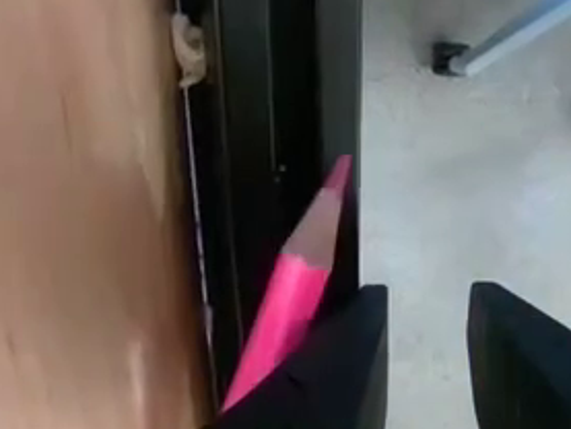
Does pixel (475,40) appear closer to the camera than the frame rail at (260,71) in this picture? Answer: no
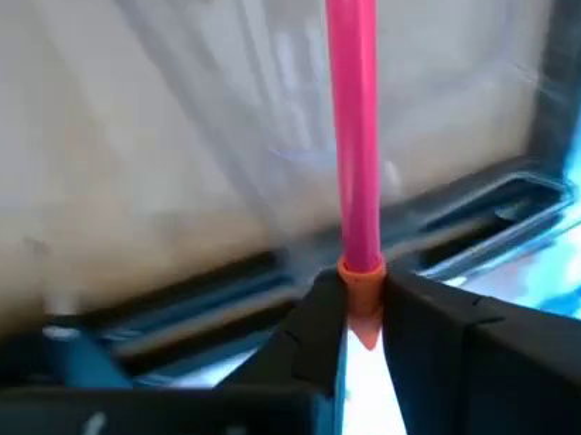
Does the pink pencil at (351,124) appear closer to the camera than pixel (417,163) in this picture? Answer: yes
